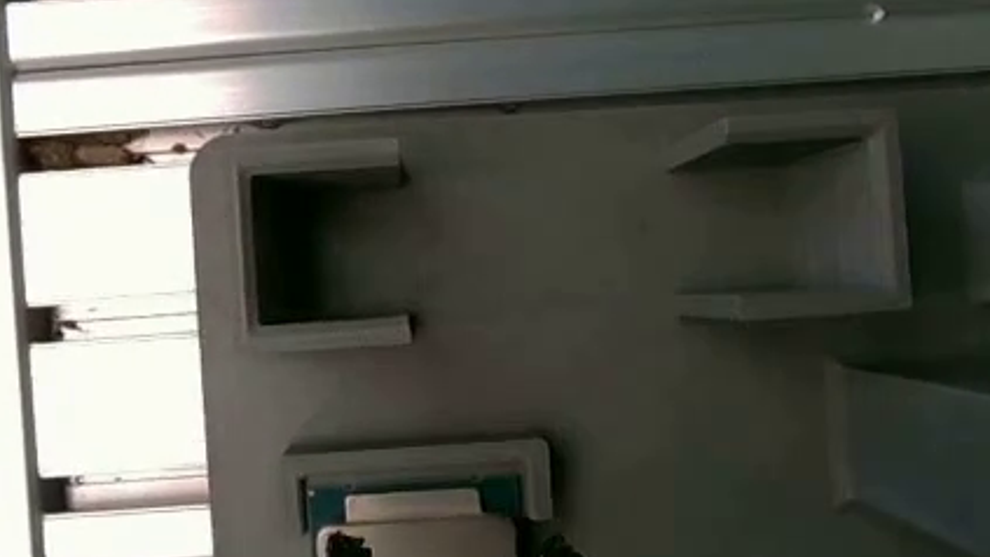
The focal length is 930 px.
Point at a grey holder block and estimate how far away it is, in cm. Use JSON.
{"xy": [799, 190], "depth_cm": 20.4}
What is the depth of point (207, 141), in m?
0.22
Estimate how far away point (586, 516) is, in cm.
20.9
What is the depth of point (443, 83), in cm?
21.6
